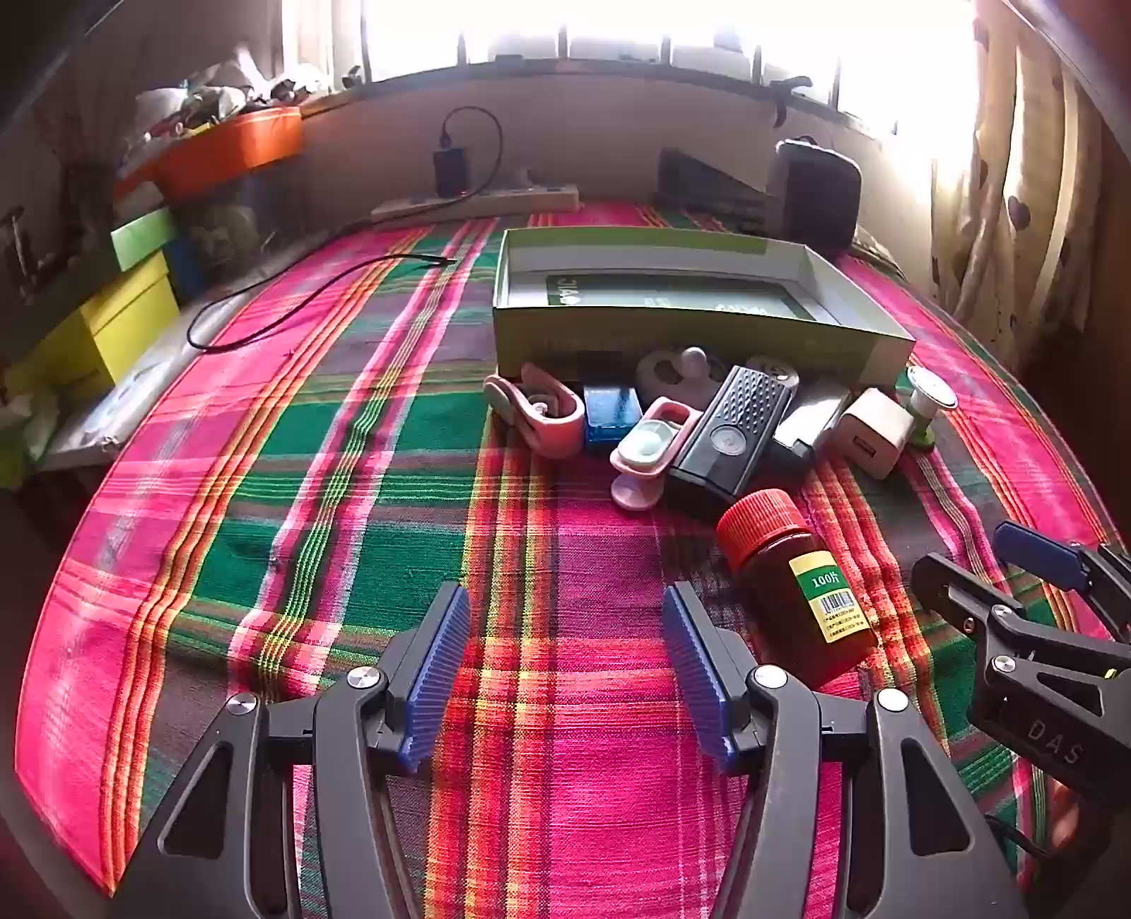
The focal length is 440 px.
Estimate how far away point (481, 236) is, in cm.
37.9
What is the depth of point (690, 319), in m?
0.179
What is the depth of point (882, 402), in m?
0.167
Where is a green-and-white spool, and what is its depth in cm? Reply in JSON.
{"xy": [929, 403], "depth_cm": 15.8}
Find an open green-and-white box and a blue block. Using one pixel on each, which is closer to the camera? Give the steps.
Open green-and-white box: at (678, 329), depth ≈ 18.2 cm
Blue block: at (611, 417), depth ≈ 16.1 cm
Depths: 16.1 < 18.2
Closer: blue block
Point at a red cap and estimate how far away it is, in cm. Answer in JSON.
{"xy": [759, 526], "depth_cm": 11.4}
